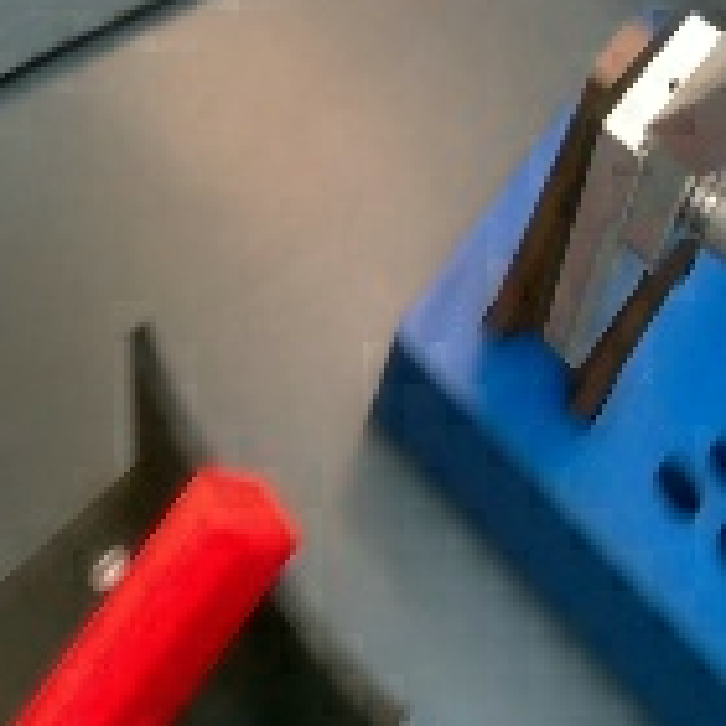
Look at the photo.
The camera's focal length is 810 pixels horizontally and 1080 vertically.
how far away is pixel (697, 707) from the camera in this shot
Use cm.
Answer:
Its depth is about 29.4 cm.
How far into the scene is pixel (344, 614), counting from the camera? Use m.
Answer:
I'd say 0.310 m.
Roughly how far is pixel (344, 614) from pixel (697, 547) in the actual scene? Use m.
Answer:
Around 0.128 m, point to point.
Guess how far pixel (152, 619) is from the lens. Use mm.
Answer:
Roughly 202 mm.
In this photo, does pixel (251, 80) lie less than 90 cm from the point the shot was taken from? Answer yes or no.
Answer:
Yes.
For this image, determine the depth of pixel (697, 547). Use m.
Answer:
Estimated at 0.295 m.
